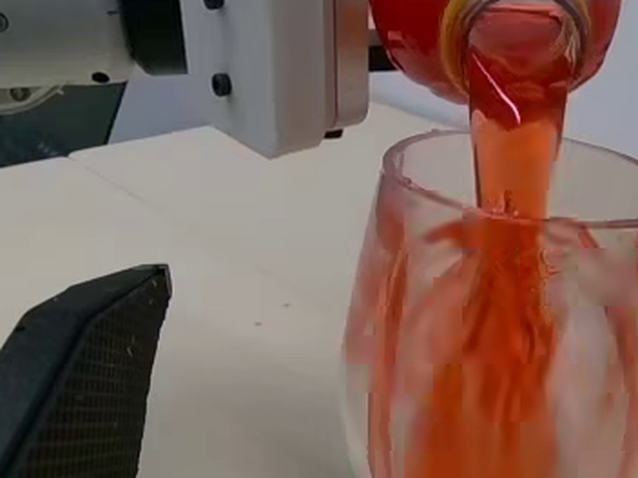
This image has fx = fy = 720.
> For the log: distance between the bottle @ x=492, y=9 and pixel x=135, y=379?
That's roughly 9.6 centimetres.
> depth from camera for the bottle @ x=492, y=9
I'd estimate 13.6 centimetres.
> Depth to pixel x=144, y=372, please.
About 9.1 centimetres.
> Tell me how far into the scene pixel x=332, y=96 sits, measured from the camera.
Roughly 16.7 centimetres from the viewpoint.
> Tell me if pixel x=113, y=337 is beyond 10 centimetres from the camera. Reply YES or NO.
NO
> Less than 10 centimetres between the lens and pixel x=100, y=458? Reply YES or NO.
YES
